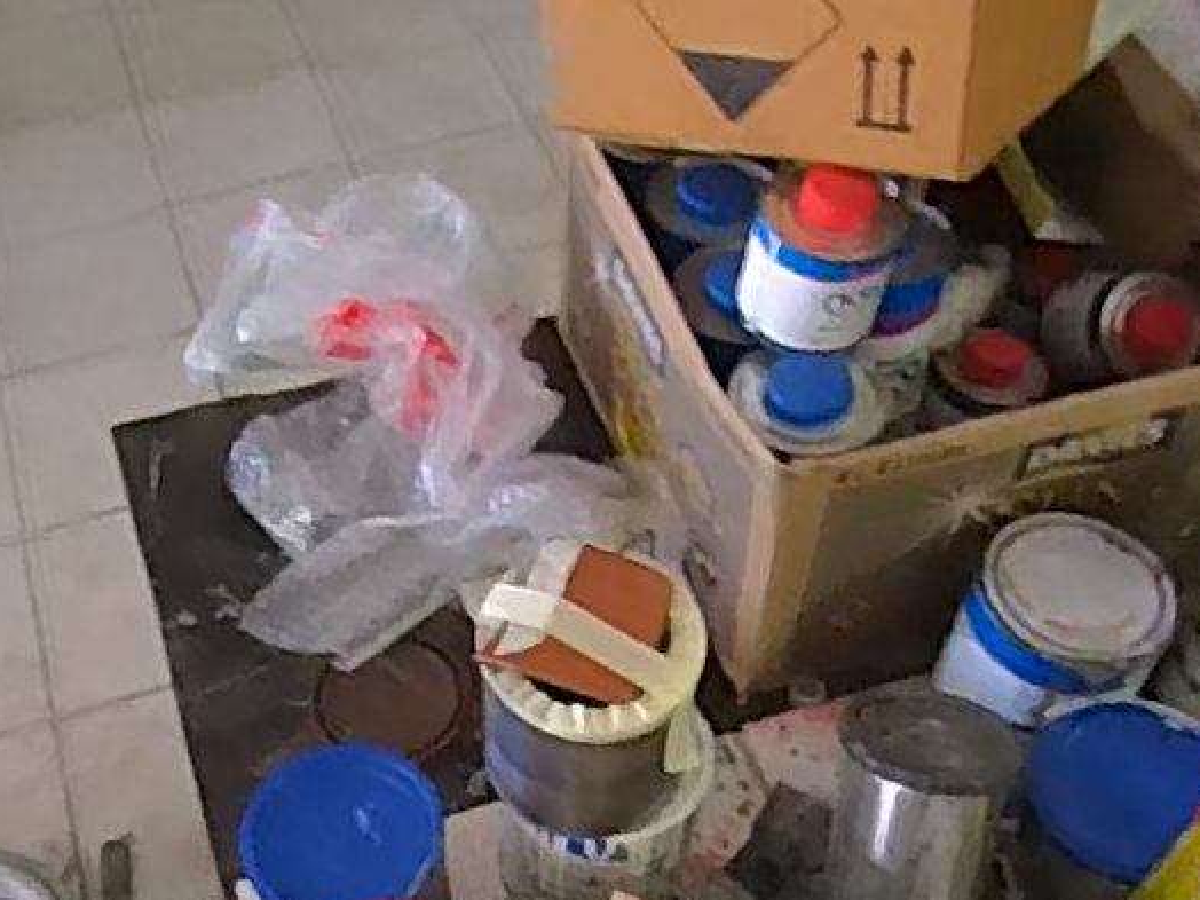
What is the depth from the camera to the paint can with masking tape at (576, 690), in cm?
67.8
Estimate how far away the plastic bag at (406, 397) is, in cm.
94.1
